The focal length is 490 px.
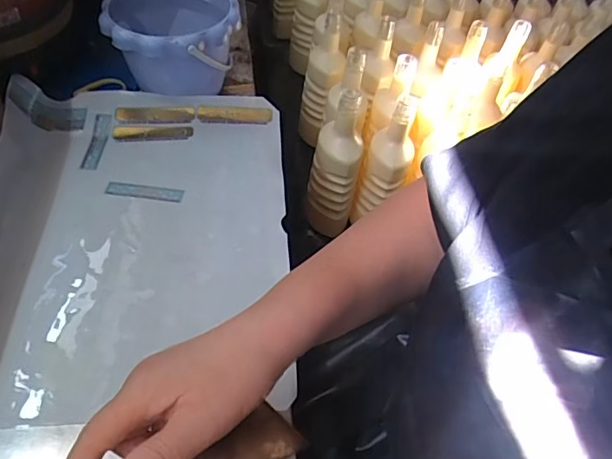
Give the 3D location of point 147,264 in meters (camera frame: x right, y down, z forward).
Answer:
(-0.151, 0.033, 0.467)

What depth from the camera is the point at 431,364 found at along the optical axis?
0.273 m

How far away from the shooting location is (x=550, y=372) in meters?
0.224

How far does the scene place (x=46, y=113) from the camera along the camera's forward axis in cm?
57.9

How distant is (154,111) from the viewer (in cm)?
59.5

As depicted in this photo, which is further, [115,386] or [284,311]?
[115,386]

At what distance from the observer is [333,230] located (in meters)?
0.812

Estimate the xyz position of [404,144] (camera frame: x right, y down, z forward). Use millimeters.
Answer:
(141, -123, 696)

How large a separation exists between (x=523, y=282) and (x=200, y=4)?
543 mm

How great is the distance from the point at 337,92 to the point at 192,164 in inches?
12.87

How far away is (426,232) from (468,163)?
0.190ft

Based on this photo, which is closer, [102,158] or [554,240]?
[554,240]

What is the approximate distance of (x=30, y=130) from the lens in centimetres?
54.4

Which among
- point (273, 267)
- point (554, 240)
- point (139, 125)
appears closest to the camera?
point (554, 240)

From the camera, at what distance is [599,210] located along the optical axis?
0.229 m

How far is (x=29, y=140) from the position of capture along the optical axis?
1.766 feet

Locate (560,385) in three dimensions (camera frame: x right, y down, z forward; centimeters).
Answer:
(11.6, 7.1, 22.1)

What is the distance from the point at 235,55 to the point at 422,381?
0.550m

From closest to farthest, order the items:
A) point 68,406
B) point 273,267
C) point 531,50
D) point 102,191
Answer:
point 68,406 → point 273,267 → point 102,191 → point 531,50

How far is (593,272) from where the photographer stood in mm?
216

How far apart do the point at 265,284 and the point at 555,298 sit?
287 mm

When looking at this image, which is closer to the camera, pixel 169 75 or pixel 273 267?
pixel 273 267

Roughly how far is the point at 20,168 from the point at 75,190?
0.208ft
